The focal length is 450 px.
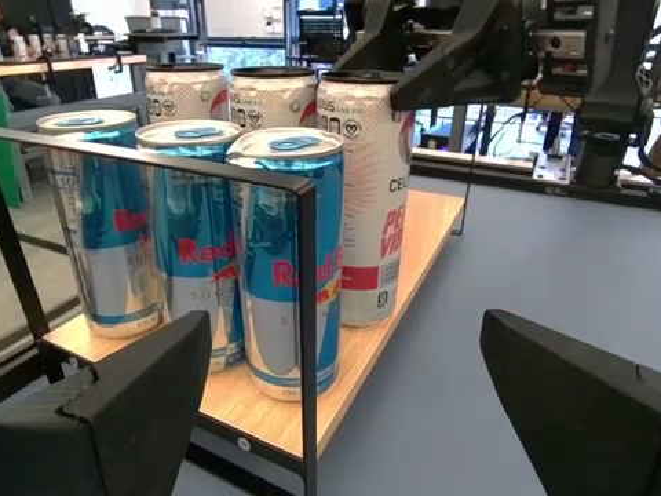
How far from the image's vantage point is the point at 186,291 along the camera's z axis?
0.229 meters

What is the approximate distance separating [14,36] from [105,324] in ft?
13.150

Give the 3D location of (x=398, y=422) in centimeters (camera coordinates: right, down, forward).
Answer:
(4.4, 11.3, 29.1)

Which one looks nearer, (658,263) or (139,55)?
(658,263)

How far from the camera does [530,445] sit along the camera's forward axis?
9.0cm

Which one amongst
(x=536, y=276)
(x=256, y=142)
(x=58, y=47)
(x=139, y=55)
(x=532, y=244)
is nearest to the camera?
(x=256, y=142)

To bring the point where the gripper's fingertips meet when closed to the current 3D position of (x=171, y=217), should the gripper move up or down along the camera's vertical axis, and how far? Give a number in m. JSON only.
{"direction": "up", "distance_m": 0.035}

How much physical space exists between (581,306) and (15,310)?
87.59 inches

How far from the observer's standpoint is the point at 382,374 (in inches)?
13.02

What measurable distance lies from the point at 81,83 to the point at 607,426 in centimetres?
419.4

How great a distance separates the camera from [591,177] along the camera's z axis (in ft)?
2.226

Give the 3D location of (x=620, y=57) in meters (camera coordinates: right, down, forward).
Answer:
(0.357, -0.236, 0.571)

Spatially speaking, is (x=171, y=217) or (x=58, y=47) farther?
(x=58, y=47)

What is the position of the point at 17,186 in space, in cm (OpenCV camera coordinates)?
(-224.5, -44.0, 304.6)

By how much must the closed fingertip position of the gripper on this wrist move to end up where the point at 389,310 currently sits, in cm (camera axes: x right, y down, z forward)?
(3.5, 2.2, 19.4)

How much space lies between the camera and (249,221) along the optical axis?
202 millimetres

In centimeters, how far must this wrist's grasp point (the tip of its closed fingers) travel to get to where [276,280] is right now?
10.3

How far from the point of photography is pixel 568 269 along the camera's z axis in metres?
0.490

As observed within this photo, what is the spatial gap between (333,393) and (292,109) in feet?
0.542

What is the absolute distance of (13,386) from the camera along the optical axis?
0.967 ft

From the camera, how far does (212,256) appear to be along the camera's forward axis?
0.727ft

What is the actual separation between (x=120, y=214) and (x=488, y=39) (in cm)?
22.1

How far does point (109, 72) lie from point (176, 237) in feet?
13.983

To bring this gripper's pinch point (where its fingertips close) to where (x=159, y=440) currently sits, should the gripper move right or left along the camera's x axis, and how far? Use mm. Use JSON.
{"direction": "left", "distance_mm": 34}

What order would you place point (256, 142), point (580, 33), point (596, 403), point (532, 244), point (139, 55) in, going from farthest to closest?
1. point (139, 55)
2. point (532, 244)
3. point (580, 33)
4. point (256, 142)
5. point (596, 403)

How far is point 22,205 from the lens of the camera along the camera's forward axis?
297.5 cm

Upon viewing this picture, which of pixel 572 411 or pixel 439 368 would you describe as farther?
pixel 439 368
